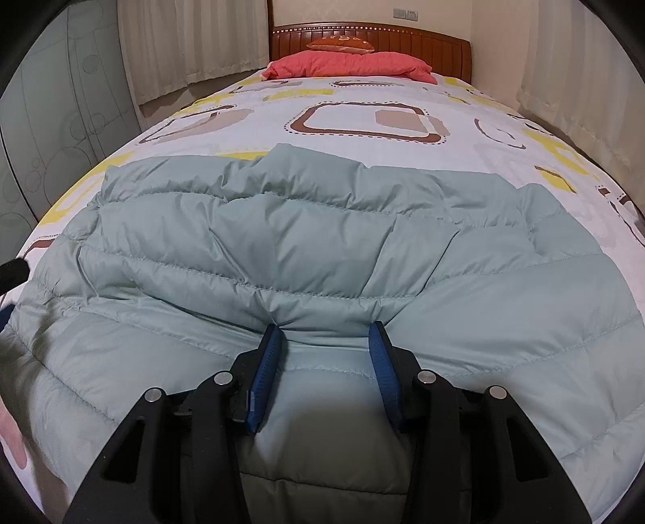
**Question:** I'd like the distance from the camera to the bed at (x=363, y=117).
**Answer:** 372 millimeters

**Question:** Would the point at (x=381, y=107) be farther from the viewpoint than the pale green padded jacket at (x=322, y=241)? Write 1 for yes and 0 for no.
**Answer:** 1

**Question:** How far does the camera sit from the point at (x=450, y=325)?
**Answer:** 104 millimeters

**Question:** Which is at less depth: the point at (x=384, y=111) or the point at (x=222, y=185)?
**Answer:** the point at (x=222, y=185)

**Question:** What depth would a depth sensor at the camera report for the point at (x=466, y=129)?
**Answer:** 367 millimeters

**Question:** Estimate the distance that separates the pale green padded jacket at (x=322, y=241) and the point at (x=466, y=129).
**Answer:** 452 millimeters

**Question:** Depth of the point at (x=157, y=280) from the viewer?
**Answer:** 118 millimeters

